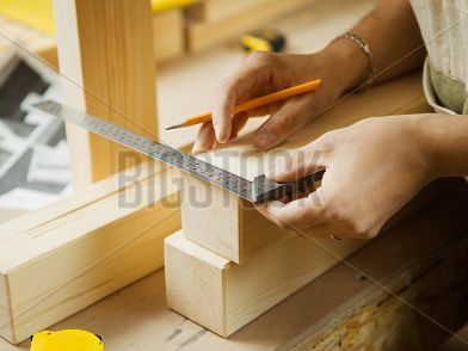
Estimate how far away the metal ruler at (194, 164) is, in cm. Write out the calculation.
Opposite edges: (33, 106), (318, 181)
Physical size ≈ 25.0 cm
Apparent size = √((318 − 33)² + (181 − 106)²) = 295 px
Focal length ≈ 1390 px
Depth = focal length × physical size / apparent size = 1390 × 25.0 / 295 = 117.8 cm
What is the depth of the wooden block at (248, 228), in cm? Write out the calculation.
Opposite edges: (186, 234), (420, 74)
Physical size ≈ 24.4 cm
Apparent size = √((420 − 186)² + (234 − 74)²) = 283 px
Depth = focal length × physical size / apparent size = 1390 × 24.4 / 283 = 119.8 cm
